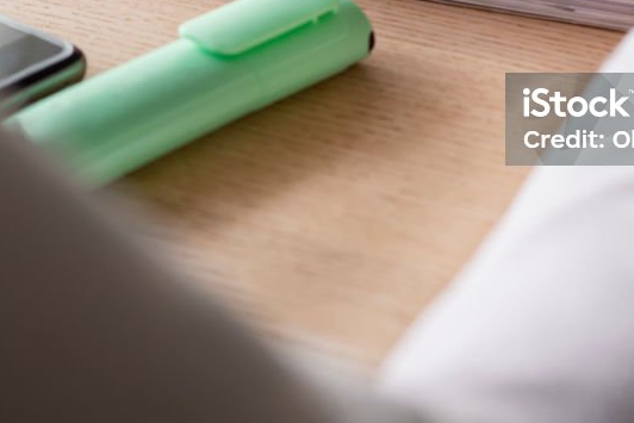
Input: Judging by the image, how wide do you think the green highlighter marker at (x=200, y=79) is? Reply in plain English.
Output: Approximately 2.5 cm.
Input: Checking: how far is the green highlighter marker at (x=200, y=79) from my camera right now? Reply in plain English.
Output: Estimated at 48.9 cm.
